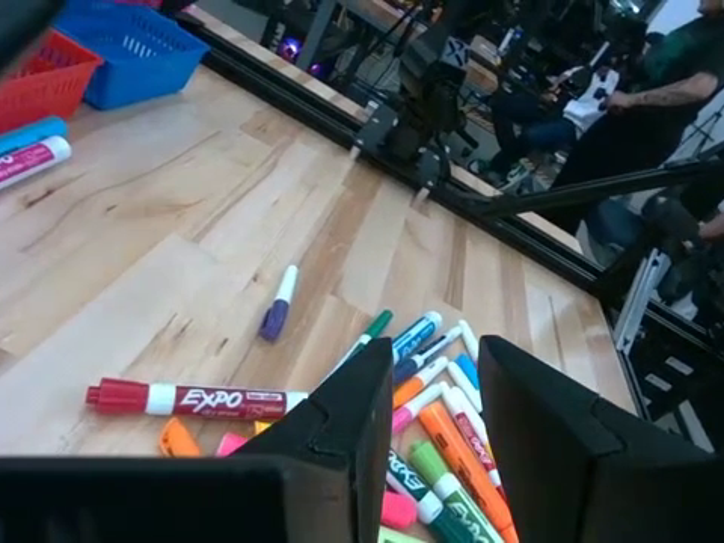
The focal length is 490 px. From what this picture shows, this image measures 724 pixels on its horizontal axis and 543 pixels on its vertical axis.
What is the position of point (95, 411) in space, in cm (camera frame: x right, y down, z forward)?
(-14.0, 7.4, 26.5)

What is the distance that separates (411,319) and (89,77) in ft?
1.116

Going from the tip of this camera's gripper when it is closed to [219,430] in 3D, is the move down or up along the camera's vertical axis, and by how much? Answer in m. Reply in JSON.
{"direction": "down", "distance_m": 0.072}

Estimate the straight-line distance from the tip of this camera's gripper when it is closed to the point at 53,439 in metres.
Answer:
0.225

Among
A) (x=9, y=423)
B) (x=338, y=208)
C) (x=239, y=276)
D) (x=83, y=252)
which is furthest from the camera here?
(x=338, y=208)

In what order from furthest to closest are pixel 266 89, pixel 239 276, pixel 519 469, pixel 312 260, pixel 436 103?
pixel 266 89 > pixel 436 103 > pixel 312 260 > pixel 239 276 > pixel 519 469

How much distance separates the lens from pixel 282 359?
13.71 inches

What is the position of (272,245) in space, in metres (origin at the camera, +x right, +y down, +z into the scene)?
(-0.078, -0.023, 0.438)

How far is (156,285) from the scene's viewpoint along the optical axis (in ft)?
1.133

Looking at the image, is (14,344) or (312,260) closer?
(14,344)

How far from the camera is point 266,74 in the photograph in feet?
2.261

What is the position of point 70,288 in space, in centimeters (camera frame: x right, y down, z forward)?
(-18.0, 1.1, 31.2)

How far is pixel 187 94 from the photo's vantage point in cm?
57.0

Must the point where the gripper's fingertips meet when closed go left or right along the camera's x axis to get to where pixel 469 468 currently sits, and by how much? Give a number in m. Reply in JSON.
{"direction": "right", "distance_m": 0.058}

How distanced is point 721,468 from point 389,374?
56 millimetres

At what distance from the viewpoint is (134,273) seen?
34.5 cm

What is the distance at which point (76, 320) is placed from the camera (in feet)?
0.981

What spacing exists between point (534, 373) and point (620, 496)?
0.108 ft

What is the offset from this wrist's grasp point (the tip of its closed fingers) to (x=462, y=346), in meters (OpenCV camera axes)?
(0.078, 0.051, 0.349)

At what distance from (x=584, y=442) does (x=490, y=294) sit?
51.5 cm

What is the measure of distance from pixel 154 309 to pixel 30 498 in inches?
12.35

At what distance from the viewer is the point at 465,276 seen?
1.841 ft

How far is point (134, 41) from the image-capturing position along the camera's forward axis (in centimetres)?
56.2

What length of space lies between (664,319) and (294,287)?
1.987ft

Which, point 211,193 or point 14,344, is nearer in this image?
point 14,344

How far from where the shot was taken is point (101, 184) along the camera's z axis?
0.395 metres

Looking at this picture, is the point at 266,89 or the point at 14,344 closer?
the point at 14,344
